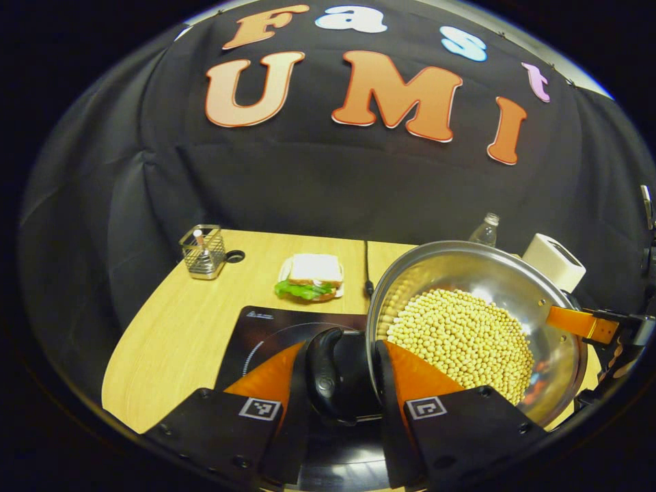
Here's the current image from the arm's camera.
The depth at the surface at (x=354, y=368) is 10.5 cm.
From the viewpoint of this photo, the surface at (x=411, y=331) is 17.9 cm away.
Along the camera's viewing axis, the surface at (x=327, y=271) is 44.8 cm out.
The distance from the surface at (x=186, y=156) to the surface at (x=327, y=271) is 63.8 cm.
Taking the surface at (x=486, y=185) as the reference, the surface at (x=193, y=202) is farther away by 16.7 cm.
The surface at (x=439, y=298) lies at roughly 21.7 cm from the camera.
The range from the camera to the surface at (x=186, y=156) is 56.3 cm.
The vector from the surface at (x=354, y=368) to the surface at (x=486, y=185) has a length of 68.0 cm.
